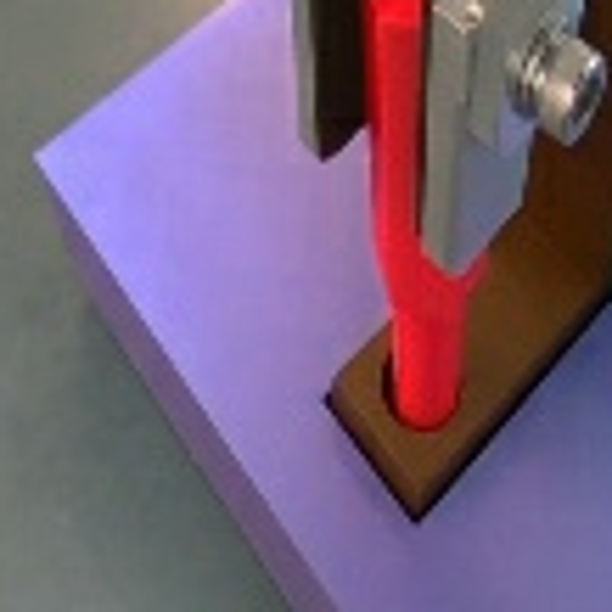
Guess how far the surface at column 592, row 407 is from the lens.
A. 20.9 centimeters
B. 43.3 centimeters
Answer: A
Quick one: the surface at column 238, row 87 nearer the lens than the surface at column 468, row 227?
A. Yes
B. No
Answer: B
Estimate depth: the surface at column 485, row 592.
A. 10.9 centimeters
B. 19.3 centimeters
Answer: B
